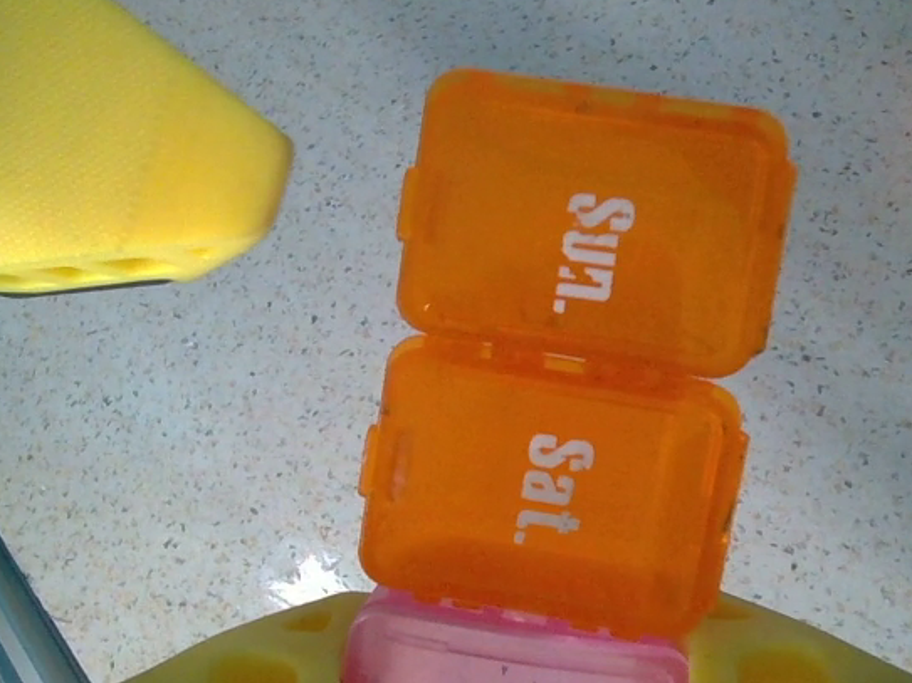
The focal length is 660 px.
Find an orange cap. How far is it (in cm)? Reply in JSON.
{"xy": [590, 230], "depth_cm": 6.9}
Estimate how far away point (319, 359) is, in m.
0.31
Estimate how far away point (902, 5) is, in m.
0.27
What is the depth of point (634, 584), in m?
0.07
